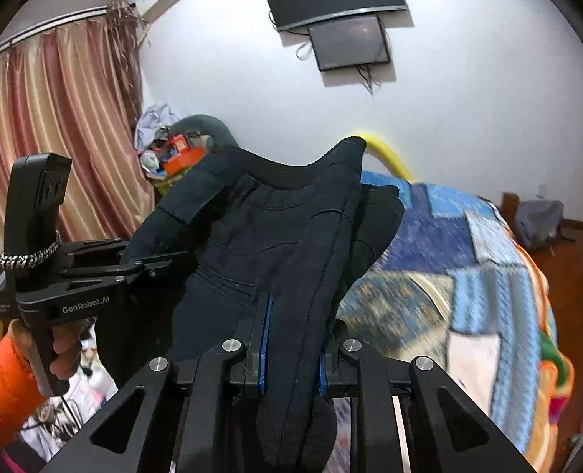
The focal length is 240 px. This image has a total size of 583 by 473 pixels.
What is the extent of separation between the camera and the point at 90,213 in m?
1.15

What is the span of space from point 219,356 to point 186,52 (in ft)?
6.51

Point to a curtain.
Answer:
(65, 142)

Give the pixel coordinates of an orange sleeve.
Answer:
(11, 380)

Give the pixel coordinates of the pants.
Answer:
(279, 234)

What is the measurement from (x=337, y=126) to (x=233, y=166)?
4.173 feet

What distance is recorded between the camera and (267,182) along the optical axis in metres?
0.22

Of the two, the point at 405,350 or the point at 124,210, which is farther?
the point at 124,210

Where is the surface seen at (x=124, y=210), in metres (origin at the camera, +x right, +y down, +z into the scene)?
(-1.199, -0.195, 1.397)

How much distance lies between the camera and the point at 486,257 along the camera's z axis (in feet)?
1.05

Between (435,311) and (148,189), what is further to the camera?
(148,189)

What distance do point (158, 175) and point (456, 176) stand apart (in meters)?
1.93

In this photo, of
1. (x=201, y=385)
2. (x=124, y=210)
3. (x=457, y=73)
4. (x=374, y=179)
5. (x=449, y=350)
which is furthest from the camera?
(x=124, y=210)

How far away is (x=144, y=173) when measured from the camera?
1.50 meters

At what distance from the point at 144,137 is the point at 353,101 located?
1565 millimetres

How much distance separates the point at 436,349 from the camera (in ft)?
0.84

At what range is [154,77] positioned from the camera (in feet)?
4.72

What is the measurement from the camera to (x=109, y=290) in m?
0.11

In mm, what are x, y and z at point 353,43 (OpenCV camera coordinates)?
(318, -983, 877)

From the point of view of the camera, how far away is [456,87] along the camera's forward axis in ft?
2.75

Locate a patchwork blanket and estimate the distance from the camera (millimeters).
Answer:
(468, 276), 327 millimeters
